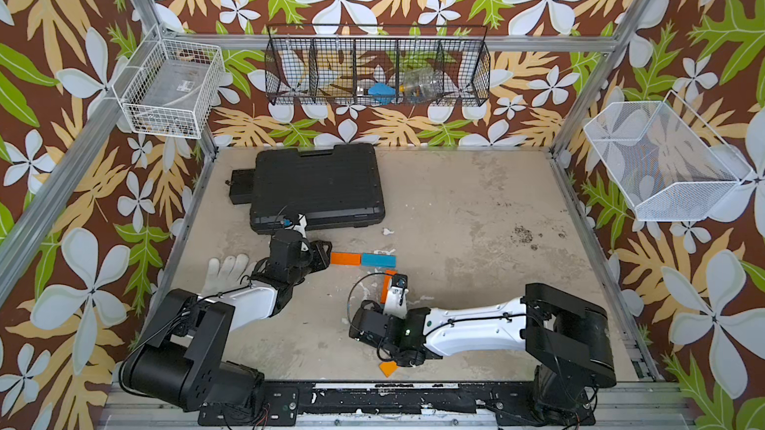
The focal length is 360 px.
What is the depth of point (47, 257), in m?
0.613
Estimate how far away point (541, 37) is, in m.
0.965
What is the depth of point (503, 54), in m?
0.998
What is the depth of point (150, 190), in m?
0.932
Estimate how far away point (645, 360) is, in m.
0.846
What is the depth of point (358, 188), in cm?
103.2
